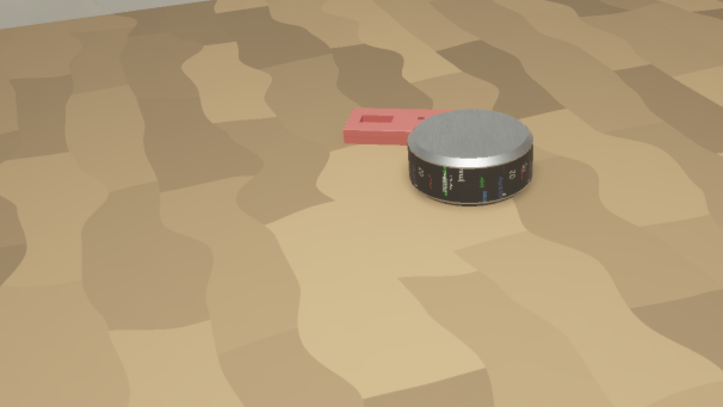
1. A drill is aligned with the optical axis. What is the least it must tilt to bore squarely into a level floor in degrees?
60
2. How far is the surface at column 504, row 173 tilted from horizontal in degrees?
90
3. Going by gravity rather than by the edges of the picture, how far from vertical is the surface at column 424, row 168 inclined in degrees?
0
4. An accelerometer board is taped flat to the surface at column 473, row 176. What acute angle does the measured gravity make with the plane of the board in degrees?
0
